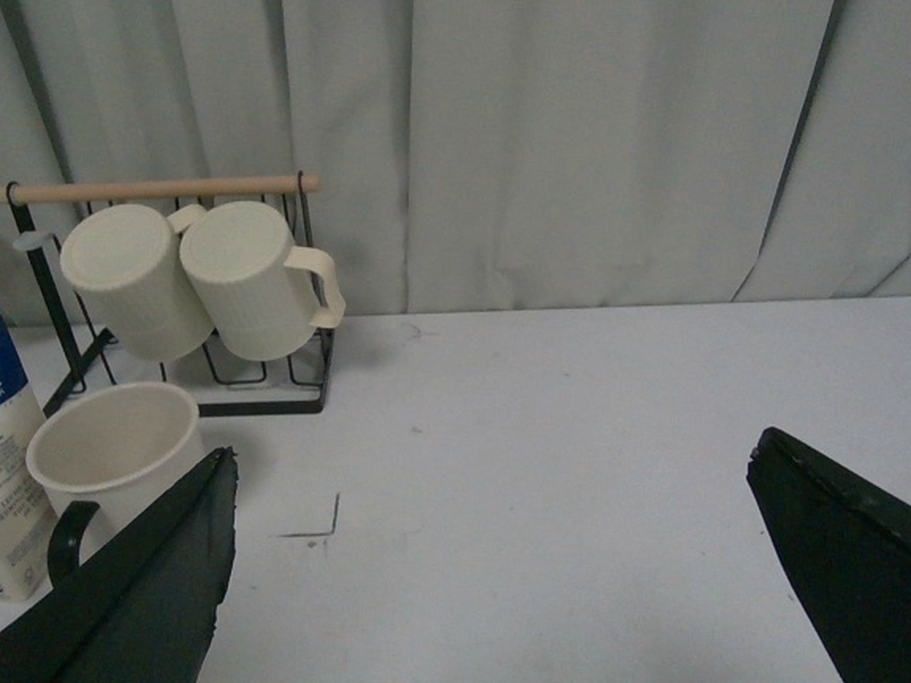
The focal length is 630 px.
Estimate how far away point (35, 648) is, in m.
0.062
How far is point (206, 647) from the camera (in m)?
0.088
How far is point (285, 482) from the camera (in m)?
0.447
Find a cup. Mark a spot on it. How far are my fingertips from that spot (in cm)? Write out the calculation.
Where the fingertips would meet: pixel (466, 452), depth ≈ 10.0 cm
Cup: pixel (246, 267), depth ≈ 41.4 cm
Forward = object depth − fingertip depth = 41.4 − 10.0 = 31.4 cm
Right of the fingertips ≈ -12.0 cm
Down from the fingertips ≈ -5.1 cm
Total distance = √(forward² + right² + down²) = √(31.4² + (-12.0)² + (-5.1)²) = 34.0 cm
